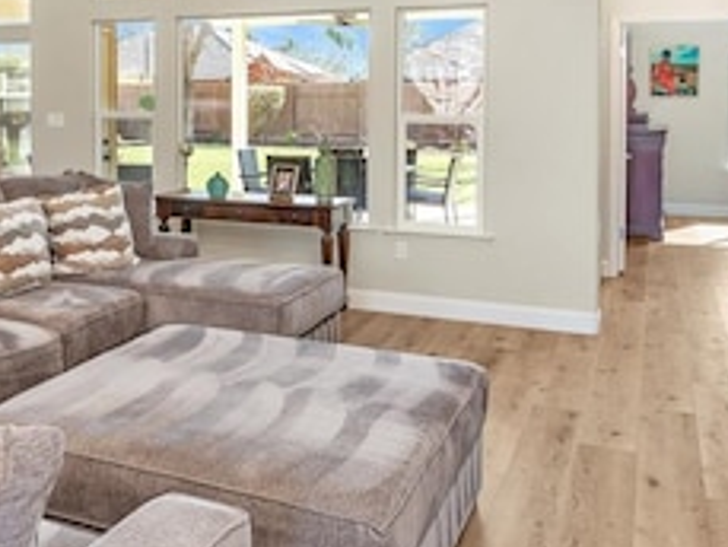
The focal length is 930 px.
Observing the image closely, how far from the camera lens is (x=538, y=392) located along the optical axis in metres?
4.56

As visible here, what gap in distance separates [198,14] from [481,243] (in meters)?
2.36

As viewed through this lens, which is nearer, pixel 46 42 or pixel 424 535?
pixel 424 535

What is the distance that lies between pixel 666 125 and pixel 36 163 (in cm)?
659

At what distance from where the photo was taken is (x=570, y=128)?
5477 mm

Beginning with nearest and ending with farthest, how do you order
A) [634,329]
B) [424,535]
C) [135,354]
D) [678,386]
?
[424,535] < [135,354] < [678,386] < [634,329]

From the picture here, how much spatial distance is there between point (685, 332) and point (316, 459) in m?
3.90

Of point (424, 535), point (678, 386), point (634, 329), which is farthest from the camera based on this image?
point (634, 329)

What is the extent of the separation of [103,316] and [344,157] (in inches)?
105

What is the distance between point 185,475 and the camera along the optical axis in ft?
7.41

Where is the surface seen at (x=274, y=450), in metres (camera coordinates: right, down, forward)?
(-0.23, 0.42, 2.39)

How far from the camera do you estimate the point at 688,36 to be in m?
10.1

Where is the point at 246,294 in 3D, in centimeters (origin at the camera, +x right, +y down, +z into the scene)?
(-51, 8, 399)

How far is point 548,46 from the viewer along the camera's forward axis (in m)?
5.41

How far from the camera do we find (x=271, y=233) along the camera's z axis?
6132mm

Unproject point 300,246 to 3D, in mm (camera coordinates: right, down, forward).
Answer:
(-434, -190, 6089)

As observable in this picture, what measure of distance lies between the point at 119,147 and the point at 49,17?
3.60 feet

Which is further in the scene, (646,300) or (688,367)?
(646,300)

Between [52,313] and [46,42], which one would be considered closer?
[52,313]

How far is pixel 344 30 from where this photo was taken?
5.84 m

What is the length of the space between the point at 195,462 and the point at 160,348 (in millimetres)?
909

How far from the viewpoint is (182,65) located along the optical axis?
6185mm

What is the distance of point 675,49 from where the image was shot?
10.2 metres
